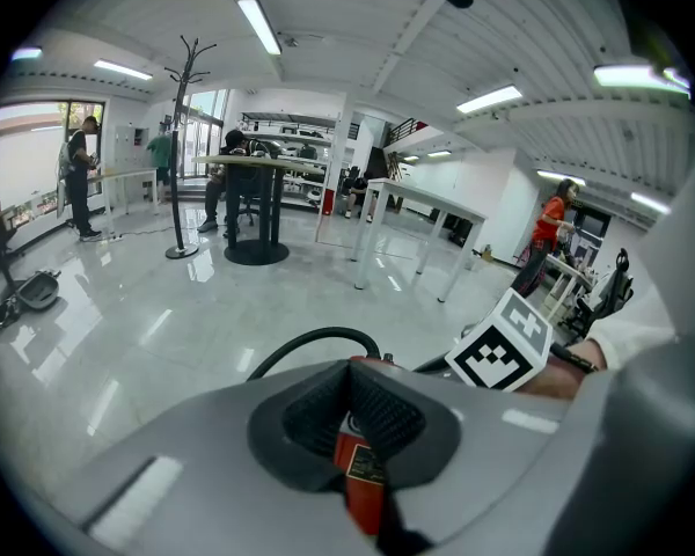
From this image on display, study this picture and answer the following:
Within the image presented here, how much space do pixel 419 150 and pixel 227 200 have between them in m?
5.94

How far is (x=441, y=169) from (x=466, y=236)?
2.49 metres

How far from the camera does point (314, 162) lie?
105.88 inches

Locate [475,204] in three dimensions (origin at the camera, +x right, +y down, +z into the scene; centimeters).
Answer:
(309.6, -179.8, 352.1)

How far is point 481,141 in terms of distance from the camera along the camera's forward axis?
2.84 meters

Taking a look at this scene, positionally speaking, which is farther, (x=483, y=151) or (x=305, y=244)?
(x=483, y=151)

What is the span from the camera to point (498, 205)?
293.1 centimetres

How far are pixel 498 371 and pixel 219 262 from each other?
148.3 cm

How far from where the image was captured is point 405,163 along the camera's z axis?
218.27 inches

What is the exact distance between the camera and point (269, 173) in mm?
946

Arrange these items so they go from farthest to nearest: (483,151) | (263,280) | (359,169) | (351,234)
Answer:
1. (359,169)
2. (483,151)
3. (351,234)
4. (263,280)

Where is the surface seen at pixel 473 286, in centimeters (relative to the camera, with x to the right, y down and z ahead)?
(143.9, 9.6, 175.6)

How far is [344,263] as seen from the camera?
1.52 m

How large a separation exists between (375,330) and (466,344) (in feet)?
2.61

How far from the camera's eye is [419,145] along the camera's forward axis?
4.23 metres

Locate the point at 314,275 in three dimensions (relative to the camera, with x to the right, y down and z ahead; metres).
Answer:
(-0.239, -0.021, 1.257)

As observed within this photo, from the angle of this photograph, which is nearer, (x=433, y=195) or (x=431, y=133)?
(x=433, y=195)

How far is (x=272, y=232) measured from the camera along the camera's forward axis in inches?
58.41

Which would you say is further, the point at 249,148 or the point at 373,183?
the point at 249,148

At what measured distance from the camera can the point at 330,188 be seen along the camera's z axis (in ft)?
10.56

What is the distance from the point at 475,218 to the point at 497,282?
1.95 meters

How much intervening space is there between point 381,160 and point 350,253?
6150 mm

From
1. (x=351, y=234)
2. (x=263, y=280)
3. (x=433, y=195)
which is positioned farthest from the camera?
(x=351, y=234)
